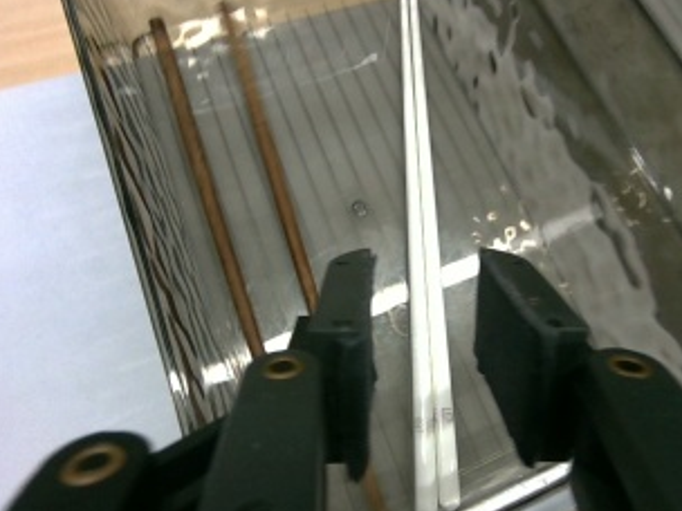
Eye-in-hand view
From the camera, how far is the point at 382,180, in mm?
around 225 mm

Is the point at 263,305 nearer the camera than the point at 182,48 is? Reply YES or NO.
YES

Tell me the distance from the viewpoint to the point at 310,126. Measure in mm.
around 234 mm

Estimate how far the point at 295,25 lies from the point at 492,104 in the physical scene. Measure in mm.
around 109 mm

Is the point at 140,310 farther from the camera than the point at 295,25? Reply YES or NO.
NO

